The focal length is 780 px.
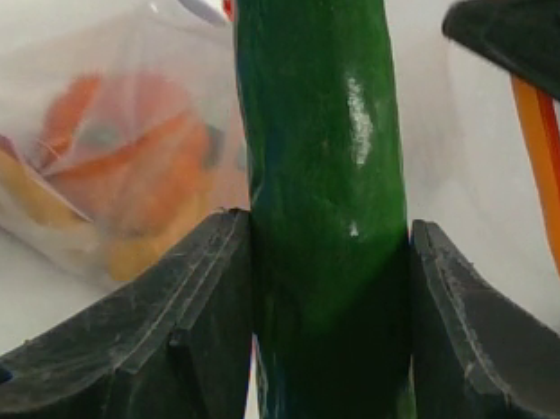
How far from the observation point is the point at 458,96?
2.222ft

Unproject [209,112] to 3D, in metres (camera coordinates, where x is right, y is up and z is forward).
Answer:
(-0.043, 0.062, 0.495)

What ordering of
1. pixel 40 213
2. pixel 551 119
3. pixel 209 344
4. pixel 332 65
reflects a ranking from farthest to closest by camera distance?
pixel 40 213 > pixel 551 119 > pixel 332 65 > pixel 209 344

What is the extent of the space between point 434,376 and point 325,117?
4.8 cm

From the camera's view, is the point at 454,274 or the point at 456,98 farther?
the point at 456,98

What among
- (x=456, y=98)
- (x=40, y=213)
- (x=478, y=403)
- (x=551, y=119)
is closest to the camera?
(x=478, y=403)

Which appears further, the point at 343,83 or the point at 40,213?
the point at 40,213

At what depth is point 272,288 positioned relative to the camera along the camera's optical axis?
0.137 metres

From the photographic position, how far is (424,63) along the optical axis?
65.9cm

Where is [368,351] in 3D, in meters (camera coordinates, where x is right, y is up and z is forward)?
(0.015, -0.024, 0.135)

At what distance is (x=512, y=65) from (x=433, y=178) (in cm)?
38.1

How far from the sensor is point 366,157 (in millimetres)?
131

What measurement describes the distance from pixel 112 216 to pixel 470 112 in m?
0.377

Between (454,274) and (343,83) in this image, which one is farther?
(343,83)

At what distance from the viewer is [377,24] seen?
131 millimetres

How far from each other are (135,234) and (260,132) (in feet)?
1.007

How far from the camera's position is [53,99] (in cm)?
43.2

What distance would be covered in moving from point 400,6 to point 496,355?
0.613m

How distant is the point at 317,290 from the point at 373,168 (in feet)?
0.075

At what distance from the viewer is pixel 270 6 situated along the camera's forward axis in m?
0.128

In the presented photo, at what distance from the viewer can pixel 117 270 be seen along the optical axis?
42.6 cm

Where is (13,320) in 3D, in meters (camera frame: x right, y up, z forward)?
(-0.125, -0.052, 0.389)

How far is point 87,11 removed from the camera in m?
0.461
